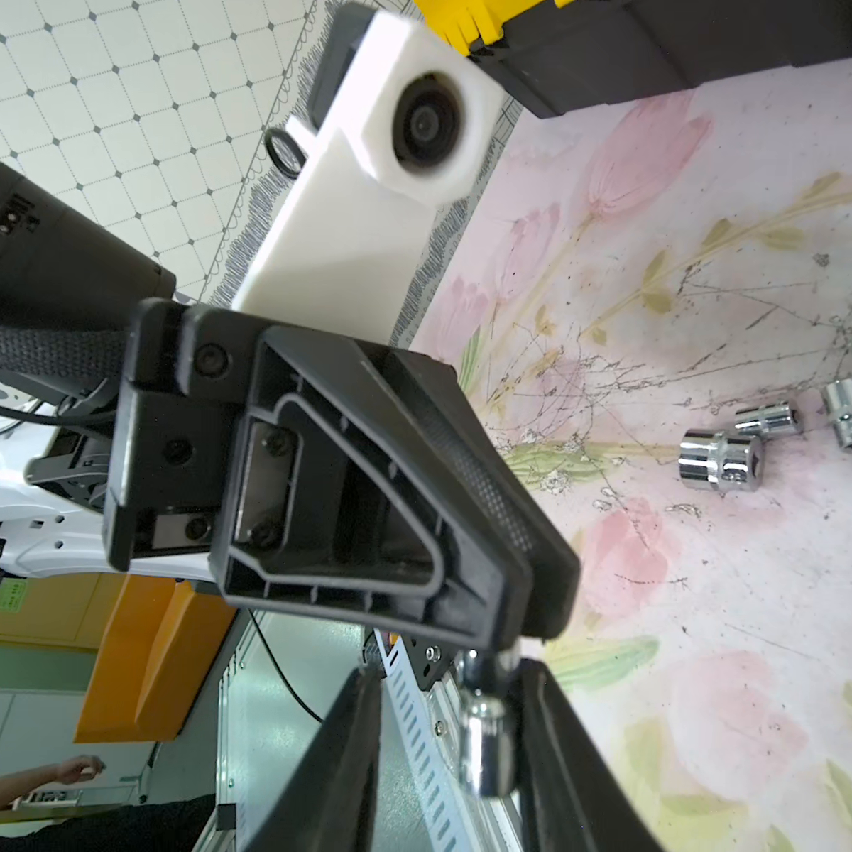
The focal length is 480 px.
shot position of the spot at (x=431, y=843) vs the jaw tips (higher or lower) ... Lower.
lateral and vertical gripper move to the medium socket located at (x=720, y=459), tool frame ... 0.14 meters to the right and 0.04 meters down.
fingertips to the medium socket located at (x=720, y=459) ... 0.21 meters.
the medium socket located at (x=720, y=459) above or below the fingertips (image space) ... Above.
